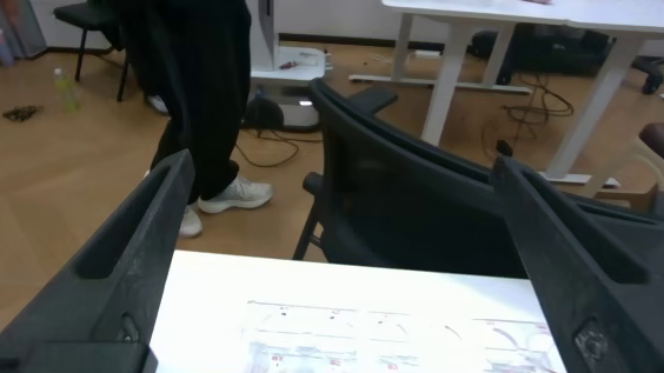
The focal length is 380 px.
the surface at (450, 32) behind the surface at (254, 281) (depth) (metres)	1.01
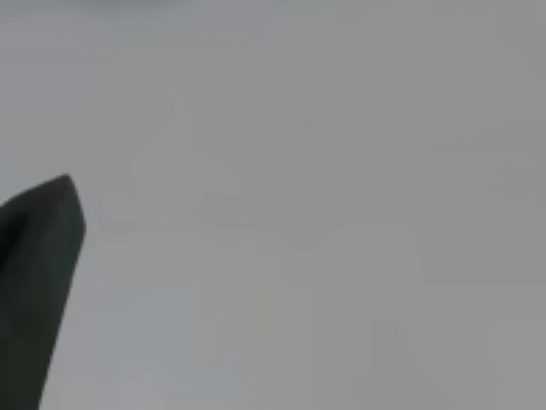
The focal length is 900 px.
the surface at (438, 1) behind the surface at (483, 372) (depth) (metres)	0.18
